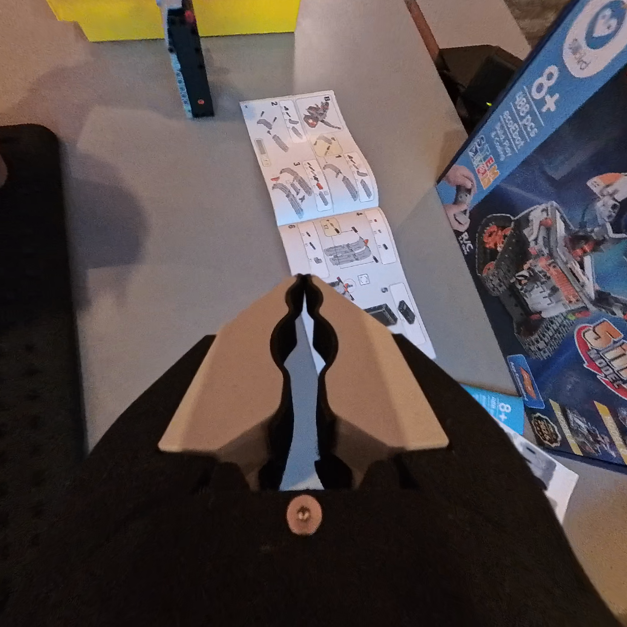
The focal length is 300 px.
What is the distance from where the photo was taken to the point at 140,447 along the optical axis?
6.5 centimetres

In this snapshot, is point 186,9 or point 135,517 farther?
point 186,9

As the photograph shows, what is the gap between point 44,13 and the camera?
36.6 cm

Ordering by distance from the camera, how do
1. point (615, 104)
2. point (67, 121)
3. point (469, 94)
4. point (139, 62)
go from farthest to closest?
1. point (469, 94)
2. point (139, 62)
3. point (67, 121)
4. point (615, 104)

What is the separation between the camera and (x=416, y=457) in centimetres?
6.4

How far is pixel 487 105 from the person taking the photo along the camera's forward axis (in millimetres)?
415

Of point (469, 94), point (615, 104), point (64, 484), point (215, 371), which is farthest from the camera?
point (469, 94)

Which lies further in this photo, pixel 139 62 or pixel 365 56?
pixel 365 56

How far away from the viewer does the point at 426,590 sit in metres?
0.04

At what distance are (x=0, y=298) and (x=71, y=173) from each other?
151 millimetres

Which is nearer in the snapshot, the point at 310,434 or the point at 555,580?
the point at 555,580

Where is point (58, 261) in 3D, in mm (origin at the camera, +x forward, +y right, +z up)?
(283, -242, 49)

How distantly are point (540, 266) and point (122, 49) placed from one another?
21.05 inches

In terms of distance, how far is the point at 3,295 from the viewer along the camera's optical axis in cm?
26.3

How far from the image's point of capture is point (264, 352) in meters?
0.09

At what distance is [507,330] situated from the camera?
31.8cm

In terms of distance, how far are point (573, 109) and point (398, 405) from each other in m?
0.27

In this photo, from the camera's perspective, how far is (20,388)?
0.25 meters

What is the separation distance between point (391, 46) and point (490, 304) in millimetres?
399

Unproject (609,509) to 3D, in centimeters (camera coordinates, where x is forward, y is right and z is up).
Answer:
(31.0, 29.2, -19.3)

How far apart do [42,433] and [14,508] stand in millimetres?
52

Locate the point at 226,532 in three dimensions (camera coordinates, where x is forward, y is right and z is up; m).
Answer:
(0.049, -0.014, -0.035)

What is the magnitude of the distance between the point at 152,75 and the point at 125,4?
69 millimetres
